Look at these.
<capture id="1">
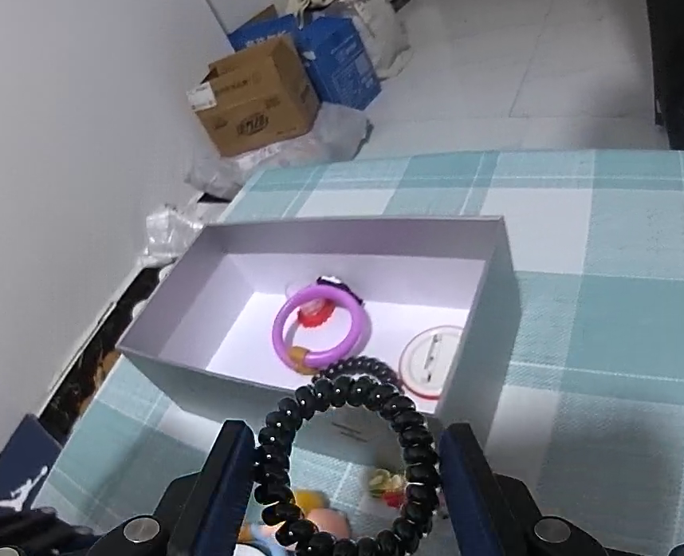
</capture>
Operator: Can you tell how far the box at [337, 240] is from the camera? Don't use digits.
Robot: Twenty-five centimetres.
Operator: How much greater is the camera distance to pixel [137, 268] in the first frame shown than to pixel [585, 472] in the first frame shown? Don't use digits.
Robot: One hundred centimetres.
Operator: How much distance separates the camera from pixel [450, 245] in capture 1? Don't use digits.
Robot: Twenty-two centimetres.
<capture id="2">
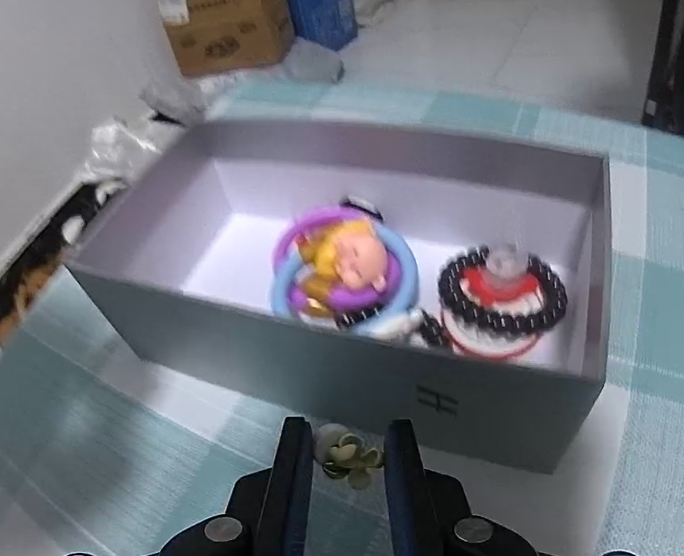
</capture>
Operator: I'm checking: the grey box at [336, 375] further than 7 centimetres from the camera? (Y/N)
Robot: Y.
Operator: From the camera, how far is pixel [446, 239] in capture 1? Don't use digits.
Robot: Twenty-two centimetres.
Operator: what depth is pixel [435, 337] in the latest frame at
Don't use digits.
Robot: Eighteen centimetres.
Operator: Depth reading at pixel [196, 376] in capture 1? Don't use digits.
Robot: Twenty-one centimetres.
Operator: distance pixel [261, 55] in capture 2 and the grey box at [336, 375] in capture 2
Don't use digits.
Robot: One hundred seven centimetres.
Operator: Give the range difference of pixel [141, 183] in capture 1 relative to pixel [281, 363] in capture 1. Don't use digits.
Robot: Eighty-seven centimetres.
